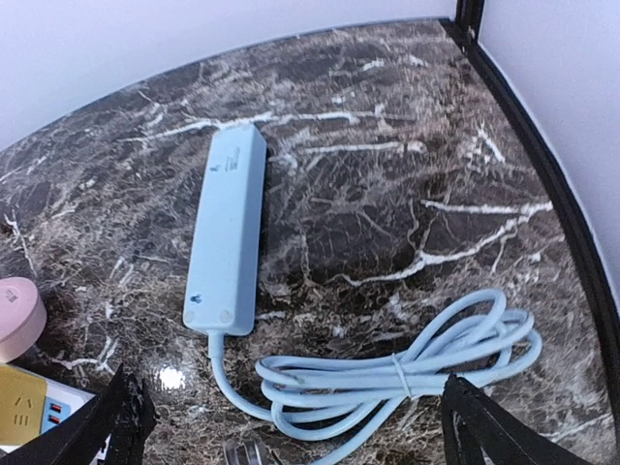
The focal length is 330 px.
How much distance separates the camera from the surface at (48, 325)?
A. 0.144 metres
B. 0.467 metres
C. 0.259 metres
C
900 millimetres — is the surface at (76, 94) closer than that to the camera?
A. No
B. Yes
B
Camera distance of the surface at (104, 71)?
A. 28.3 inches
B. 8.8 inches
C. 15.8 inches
C
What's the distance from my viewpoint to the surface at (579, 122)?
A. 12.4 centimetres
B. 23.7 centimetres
B
